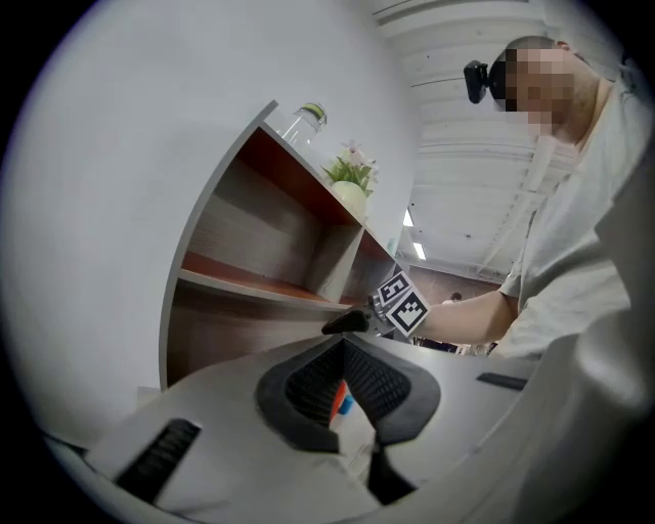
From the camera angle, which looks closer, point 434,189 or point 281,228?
point 281,228

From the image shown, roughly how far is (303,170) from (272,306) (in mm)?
326

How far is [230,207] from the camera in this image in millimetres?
261

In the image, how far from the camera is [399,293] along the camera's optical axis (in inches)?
9.19

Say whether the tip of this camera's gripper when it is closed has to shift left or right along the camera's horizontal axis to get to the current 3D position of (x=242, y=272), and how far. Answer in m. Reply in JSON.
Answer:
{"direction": "left", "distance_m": 0.184}

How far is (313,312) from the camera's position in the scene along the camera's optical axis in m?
0.50

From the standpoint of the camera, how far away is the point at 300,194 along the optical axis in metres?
0.33

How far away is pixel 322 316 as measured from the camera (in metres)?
0.54

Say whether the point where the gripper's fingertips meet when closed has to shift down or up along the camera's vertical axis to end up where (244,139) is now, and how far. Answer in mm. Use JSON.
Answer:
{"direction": "up", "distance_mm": 205}

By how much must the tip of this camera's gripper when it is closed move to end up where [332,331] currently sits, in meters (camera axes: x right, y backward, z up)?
(-0.012, -0.193, -0.096)

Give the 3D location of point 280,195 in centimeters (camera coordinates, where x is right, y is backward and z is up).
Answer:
(-12.5, -33.6, 14.9)

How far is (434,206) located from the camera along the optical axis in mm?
2373

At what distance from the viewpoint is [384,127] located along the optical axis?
1.984ft

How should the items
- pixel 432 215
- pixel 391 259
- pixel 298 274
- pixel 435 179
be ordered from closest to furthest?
pixel 298 274
pixel 391 259
pixel 435 179
pixel 432 215

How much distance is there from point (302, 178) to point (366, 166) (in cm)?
18.7

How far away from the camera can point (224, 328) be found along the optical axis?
0.29 meters

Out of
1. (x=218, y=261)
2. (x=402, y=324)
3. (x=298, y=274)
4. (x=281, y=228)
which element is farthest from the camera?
(x=298, y=274)

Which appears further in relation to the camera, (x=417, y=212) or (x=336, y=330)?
(x=417, y=212)

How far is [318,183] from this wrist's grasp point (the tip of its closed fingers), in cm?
24.5

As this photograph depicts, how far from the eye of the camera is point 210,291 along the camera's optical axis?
0.25 metres

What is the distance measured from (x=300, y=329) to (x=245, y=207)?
0.39m

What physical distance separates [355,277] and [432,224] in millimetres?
3112

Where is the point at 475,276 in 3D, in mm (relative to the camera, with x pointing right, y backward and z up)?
(4252, -3682, -533)

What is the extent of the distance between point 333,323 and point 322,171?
397 millimetres

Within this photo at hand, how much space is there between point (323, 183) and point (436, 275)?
5.38 metres

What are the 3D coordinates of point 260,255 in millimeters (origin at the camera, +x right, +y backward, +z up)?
(-167, -330, 9)

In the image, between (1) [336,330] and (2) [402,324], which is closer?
(2) [402,324]
